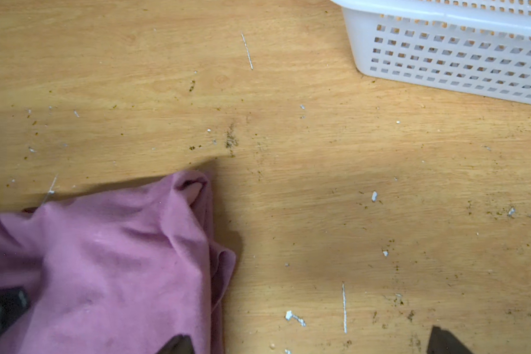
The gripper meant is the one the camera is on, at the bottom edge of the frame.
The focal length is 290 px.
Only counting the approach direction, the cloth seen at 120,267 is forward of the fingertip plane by 10.1 cm.
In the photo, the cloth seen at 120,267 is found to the left of the gripper.
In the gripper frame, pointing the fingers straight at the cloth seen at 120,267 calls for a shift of 13.2 cm left and 5.8 cm down.
